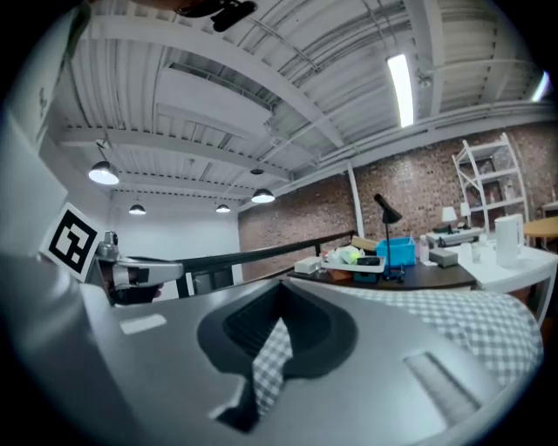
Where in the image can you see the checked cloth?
(489, 322)

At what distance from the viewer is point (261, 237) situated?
531.3cm

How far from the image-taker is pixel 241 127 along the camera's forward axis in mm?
1691

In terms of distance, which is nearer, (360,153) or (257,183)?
(360,153)

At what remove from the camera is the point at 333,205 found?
309.0 centimetres

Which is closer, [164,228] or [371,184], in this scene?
[371,184]

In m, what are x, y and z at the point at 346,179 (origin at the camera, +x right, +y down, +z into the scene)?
(1.524, -0.905, 2.838)

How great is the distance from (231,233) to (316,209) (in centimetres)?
485.7

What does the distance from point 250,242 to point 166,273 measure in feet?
19.905

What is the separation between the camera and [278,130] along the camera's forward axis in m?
2.141

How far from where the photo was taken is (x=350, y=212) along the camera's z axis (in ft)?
9.104

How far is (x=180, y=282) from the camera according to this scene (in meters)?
0.570

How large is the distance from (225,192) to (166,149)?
8.132 feet

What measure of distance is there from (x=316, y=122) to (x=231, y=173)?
116.71 inches

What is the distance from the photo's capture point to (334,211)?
3.065 meters

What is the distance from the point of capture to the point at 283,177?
3876 mm

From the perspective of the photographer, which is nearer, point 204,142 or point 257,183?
point 204,142

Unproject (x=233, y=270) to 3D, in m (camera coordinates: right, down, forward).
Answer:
(-2.554, 2.806, 6.452)
